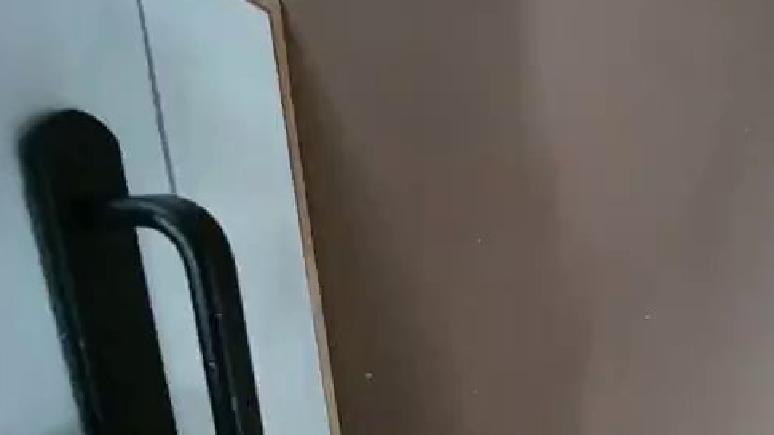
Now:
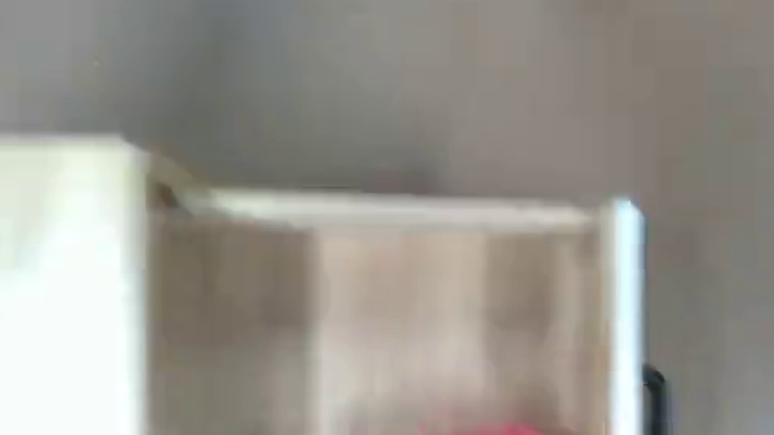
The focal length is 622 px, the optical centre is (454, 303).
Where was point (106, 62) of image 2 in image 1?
out of view
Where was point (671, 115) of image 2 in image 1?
out of view
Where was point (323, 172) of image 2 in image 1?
out of view
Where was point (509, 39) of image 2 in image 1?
out of view
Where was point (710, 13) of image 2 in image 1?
out of view
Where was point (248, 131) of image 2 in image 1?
out of view
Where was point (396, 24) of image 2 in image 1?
out of view
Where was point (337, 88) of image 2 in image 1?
out of view
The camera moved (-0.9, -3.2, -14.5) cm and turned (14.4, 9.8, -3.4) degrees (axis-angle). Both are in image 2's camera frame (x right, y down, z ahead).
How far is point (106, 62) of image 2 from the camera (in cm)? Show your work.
Same point in image 1: out of view, so can't triangulate
Depth ≈ 42.8 cm
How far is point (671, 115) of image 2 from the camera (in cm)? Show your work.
Same point in image 1: out of view, so can't triangulate
Depth ≈ 43.9 cm
